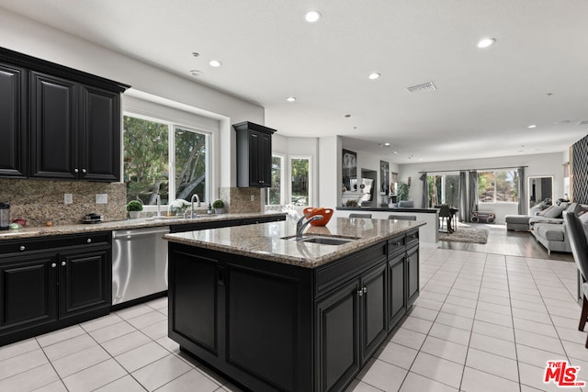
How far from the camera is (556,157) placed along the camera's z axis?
34.2 feet

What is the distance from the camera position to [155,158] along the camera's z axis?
413cm

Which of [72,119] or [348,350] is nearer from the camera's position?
[348,350]

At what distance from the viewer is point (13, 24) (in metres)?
2.59

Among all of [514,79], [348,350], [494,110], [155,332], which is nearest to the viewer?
[348,350]

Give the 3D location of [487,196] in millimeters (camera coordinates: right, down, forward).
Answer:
(8040, 38, 11883)

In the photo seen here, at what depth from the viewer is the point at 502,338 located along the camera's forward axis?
240 centimetres

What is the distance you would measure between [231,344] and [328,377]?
610mm

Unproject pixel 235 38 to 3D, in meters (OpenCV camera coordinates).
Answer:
(-0.61, -1.65, 2.98)

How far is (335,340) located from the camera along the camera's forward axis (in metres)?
1.57

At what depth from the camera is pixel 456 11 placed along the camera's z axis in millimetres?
2498

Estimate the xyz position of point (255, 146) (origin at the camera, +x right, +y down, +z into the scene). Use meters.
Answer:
(-0.65, -0.85, 4.87)

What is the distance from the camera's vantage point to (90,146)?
9.71ft

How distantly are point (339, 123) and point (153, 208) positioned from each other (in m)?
4.25

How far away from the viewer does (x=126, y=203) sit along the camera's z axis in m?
3.54

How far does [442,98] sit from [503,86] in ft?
2.67

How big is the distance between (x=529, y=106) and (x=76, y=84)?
674 centimetres

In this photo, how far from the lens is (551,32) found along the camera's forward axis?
282 centimetres

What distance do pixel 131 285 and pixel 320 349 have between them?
2470 mm

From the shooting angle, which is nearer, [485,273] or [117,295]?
[117,295]

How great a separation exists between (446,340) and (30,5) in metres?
4.56

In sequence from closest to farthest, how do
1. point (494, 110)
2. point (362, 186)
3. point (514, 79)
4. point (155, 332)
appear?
point (155, 332)
point (514, 79)
point (494, 110)
point (362, 186)

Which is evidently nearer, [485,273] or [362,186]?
[485,273]
